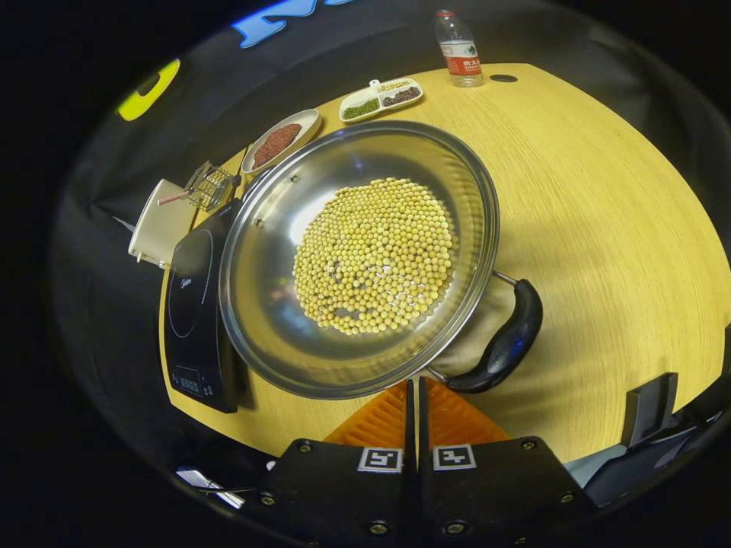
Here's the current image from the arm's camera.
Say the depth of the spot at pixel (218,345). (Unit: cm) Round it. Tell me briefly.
Estimated at 26 cm.
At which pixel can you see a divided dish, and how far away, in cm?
(380,99), 35 cm
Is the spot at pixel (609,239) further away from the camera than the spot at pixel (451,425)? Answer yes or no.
Yes
